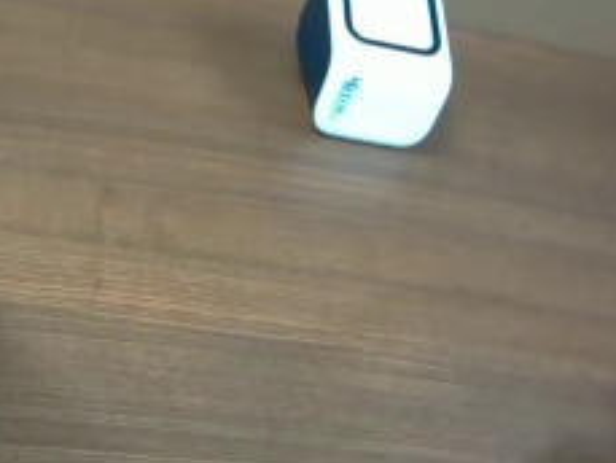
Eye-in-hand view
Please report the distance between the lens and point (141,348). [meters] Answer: Depth: 0.436 m.
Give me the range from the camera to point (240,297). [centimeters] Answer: Estimated at 48.9 cm.
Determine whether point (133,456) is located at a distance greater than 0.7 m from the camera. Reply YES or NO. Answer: NO.
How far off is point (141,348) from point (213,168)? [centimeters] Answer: That's roughly 16.2 cm.
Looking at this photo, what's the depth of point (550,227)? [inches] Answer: Approximately 25.7 in.
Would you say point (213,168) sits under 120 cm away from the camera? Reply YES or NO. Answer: YES.
